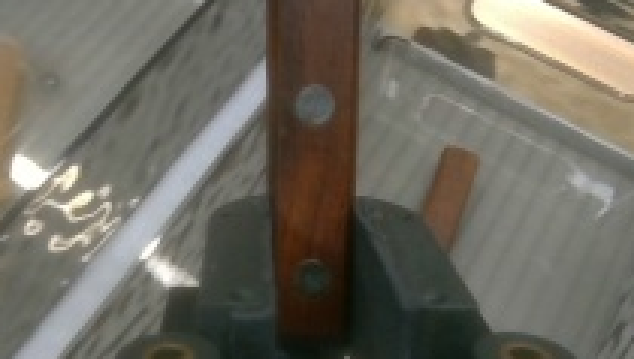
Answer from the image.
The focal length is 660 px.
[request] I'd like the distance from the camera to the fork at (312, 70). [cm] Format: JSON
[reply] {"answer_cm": 8.5}
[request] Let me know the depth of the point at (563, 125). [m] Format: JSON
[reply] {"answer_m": 0.322}
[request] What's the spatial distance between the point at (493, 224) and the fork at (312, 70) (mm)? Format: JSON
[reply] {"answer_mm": 229}
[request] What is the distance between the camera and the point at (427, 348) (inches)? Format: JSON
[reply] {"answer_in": 2.8}
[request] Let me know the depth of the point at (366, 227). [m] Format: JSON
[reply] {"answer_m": 0.087}
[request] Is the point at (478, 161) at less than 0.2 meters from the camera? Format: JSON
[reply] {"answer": false}
